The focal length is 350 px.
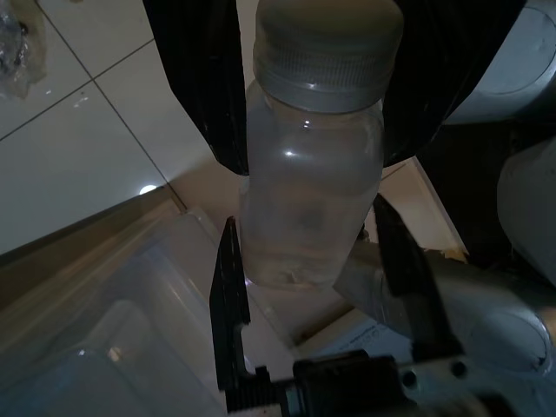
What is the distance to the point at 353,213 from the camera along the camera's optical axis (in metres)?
0.114

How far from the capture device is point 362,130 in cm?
8.4

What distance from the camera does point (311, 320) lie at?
3.078ft

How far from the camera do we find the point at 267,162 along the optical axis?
0.303 ft

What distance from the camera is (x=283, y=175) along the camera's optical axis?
0.095m

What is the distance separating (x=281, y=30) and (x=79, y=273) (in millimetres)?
315

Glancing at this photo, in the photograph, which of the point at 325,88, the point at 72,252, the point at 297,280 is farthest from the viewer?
the point at 72,252

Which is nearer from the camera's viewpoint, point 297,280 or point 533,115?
point 297,280

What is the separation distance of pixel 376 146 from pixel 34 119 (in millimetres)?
920

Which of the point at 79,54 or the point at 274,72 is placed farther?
the point at 79,54

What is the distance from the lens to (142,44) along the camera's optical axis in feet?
2.522

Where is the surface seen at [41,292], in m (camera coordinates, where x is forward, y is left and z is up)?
(0.268, 0.187, -0.061)

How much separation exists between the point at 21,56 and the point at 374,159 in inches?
35.79

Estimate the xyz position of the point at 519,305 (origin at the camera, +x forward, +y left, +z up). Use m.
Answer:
(0.284, -0.199, -0.075)

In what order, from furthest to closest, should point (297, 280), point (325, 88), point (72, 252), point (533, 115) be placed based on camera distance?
point (72, 252) → point (533, 115) → point (297, 280) → point (325, 88)

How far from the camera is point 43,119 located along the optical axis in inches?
30.53

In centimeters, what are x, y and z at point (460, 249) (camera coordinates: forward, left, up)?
(89.6, -47.4, -9.1)

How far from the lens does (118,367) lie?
14.6 cm

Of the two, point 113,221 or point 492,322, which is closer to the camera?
point 492,322

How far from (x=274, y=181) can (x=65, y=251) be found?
31.6 centimetres

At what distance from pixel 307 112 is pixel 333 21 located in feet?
0.063

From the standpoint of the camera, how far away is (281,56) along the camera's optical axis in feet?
0.231

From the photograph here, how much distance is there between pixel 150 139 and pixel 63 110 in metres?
0.198
